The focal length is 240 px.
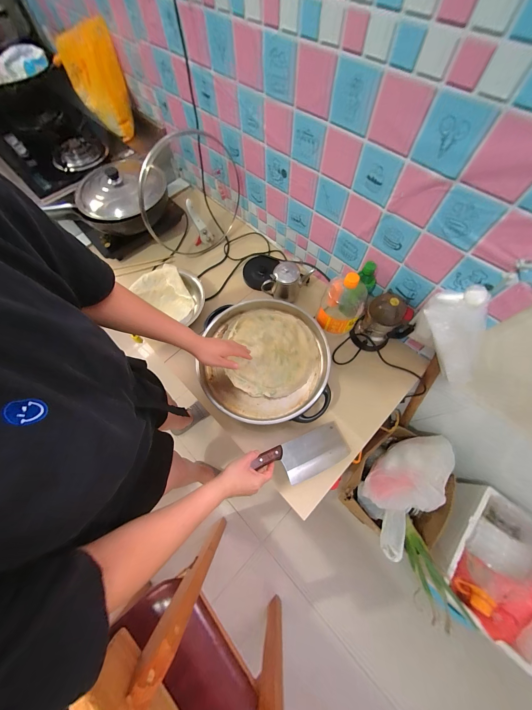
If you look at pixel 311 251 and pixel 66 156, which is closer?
pixel 311 251

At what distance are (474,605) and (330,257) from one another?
1.241m

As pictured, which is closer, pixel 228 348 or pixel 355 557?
pixel 228 348

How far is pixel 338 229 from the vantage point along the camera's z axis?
0.679 metres

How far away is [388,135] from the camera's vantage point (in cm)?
45.0

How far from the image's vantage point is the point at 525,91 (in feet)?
1.036

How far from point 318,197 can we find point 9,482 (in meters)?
0.790

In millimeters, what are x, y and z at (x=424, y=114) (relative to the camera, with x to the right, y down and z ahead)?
(264, -400, 398)

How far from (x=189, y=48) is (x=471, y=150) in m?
0.757

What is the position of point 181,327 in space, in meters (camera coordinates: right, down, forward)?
(-0.176, -0.056, 0.496)

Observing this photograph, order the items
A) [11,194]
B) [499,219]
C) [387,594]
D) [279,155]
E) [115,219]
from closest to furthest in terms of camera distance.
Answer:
[11,194] → [499,219] → [279,155] → [115,219] → [387,594]

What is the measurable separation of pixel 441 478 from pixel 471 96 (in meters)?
0.980

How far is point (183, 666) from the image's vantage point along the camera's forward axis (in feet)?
2.016

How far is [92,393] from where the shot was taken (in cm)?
25.5

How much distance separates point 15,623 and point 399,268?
32.26 inches

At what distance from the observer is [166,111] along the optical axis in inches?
34.83

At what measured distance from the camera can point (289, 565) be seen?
1.099 meters

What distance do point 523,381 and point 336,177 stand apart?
686 millimetres

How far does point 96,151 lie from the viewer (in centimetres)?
98.6

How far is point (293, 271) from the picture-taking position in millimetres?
766

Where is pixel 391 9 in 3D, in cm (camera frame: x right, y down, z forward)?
(18.4, -50.8, 35.2)

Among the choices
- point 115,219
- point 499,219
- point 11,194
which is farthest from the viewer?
point 115,219
